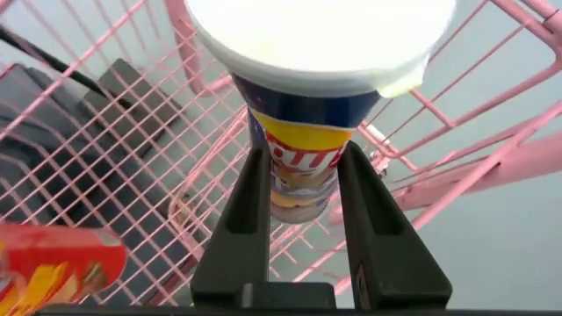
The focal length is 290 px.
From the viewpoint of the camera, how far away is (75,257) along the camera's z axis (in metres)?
0.23

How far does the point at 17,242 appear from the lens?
194 mm

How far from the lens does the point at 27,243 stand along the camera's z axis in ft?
0.66

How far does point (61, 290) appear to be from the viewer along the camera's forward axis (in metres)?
0.22

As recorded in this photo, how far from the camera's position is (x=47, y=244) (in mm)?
215

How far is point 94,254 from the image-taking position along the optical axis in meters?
0.26

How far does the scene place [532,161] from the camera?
0.17 m

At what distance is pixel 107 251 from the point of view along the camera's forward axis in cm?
27.7
